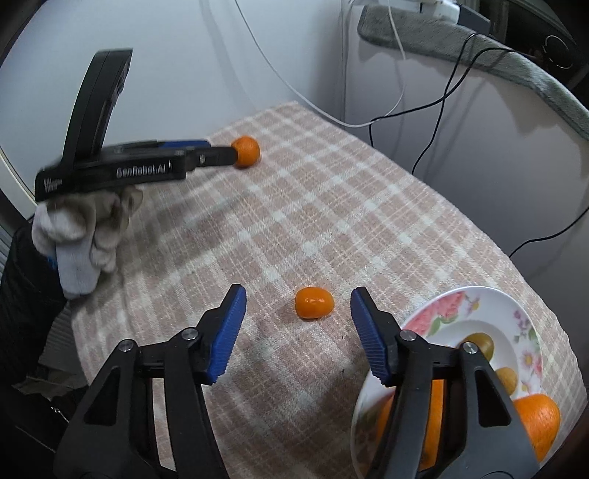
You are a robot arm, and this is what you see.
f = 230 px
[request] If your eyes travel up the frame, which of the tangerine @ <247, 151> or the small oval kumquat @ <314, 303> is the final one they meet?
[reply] The tangerine.
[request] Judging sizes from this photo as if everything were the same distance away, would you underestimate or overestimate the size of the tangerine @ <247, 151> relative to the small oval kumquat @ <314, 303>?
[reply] Underestimate.
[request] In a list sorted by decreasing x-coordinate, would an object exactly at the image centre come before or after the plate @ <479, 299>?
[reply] After.
